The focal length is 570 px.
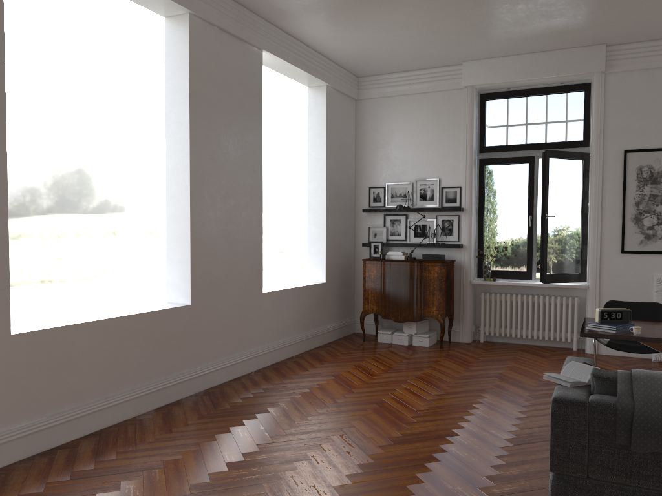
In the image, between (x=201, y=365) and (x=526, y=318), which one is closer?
(x=201, y=365)

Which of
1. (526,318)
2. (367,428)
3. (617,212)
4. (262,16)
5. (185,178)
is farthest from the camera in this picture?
(526,318)

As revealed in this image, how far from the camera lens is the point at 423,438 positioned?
442 cm

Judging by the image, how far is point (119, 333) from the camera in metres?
4.75

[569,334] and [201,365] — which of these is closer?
[201,365]

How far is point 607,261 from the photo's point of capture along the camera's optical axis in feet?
24.5

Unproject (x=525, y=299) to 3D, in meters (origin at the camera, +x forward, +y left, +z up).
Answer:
(8.05, -2.73, -0.55)

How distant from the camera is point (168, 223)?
562 cm

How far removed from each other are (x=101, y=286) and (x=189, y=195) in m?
17.0

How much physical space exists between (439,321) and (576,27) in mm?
3977

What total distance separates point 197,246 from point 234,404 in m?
1.56

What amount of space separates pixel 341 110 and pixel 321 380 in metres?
4.20

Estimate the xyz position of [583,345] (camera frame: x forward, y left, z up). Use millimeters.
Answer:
(7963, -3507, -1178)

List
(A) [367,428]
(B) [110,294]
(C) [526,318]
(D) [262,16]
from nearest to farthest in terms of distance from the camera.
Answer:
(A) [367,428] → (D) [262,16] → (C) [526,318] → (B) [110,294]

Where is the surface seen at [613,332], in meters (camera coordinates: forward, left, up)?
(4.81, -2.37, -0.60)

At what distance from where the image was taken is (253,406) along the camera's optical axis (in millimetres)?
5205

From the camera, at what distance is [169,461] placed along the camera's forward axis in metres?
3.95

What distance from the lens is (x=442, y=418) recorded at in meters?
4.88

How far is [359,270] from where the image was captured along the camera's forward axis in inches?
355

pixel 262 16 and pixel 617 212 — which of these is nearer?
pixel 262 16

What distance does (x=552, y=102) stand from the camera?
26.1ft

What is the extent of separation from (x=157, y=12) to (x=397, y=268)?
14.4ft

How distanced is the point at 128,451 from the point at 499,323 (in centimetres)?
571
